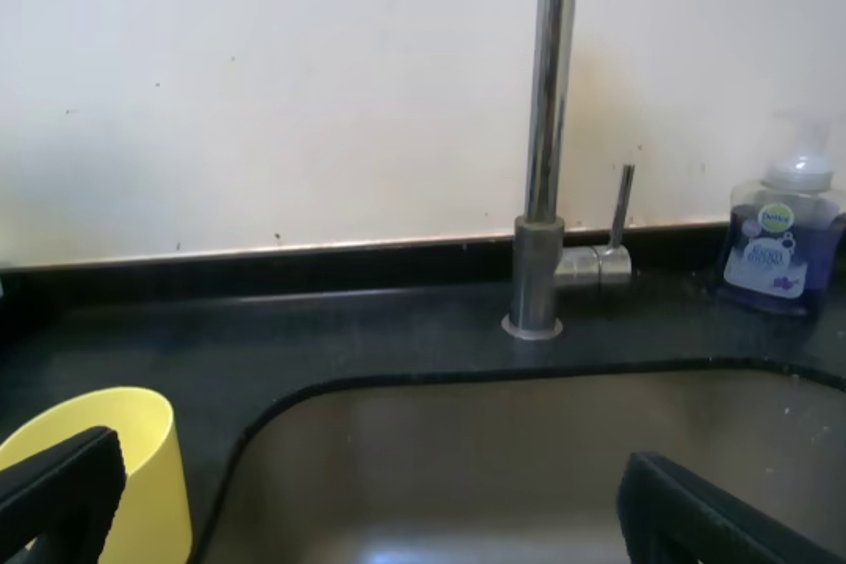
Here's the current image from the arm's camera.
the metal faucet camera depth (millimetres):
383
